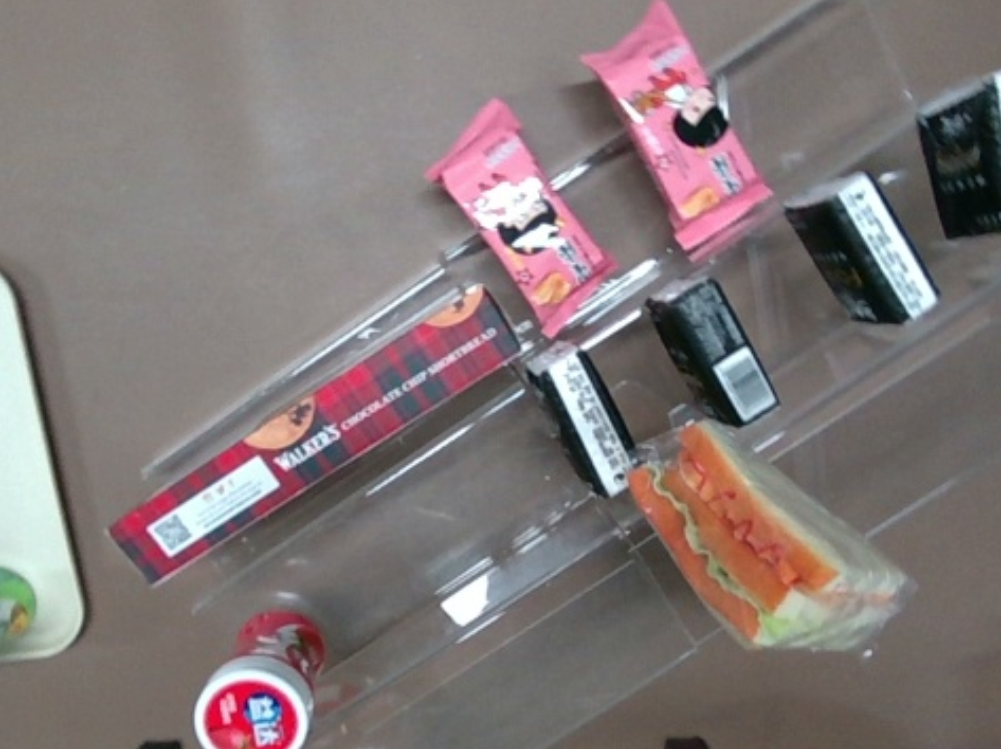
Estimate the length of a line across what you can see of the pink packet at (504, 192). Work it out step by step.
True size ≈ 11.5 cm
Endpoints: (461, 134), (585, 298)
Size in the image = √((585 − 461)² + (298 − 134)²) = 206 px
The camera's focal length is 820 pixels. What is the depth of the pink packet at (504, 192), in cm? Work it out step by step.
Distance = focal length × true size ÷ size in the image = 820 × 11.5 ÷ 206 = 45.8 cm
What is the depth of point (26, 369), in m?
0.517
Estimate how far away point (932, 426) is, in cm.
55.6
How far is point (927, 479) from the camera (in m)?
0.559
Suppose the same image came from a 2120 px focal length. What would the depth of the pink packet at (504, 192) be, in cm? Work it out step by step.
Distance = focal length × true size ÷ size in the image = 2120 × 11.5 ÷ 206 = 118.3 cm
